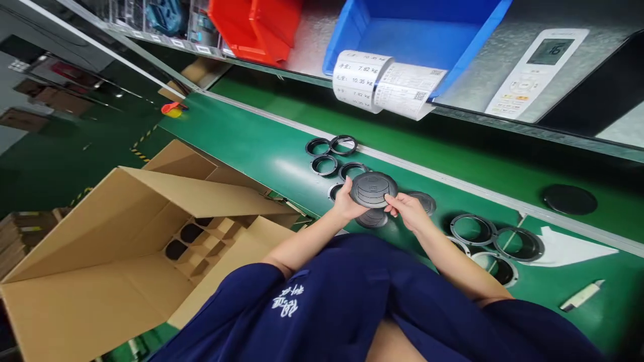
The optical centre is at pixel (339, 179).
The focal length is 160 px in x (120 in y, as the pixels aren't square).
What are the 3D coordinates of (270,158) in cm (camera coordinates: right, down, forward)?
(-35.0, -14.0, 81.7)

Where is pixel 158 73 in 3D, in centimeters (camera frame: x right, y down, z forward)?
(-107.9, -84.0, 95.3)

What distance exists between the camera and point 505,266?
47.6 cm

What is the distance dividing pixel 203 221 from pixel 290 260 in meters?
0.852

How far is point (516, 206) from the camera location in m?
0.542

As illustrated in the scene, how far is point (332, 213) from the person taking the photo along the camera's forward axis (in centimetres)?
38.2

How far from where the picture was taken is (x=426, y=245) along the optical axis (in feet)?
1.136

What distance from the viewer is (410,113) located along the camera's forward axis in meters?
0.293

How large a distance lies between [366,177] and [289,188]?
45.2 cm

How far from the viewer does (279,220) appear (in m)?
0.964

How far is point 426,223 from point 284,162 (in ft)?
2.218

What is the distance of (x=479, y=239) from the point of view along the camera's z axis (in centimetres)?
50.5

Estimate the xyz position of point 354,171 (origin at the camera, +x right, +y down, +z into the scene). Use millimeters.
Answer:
(61, -43, 645)

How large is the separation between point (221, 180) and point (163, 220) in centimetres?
36.7

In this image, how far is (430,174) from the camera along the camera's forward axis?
2.080ft

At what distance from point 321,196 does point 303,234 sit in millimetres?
317

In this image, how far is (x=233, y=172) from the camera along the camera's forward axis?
3.225 feet
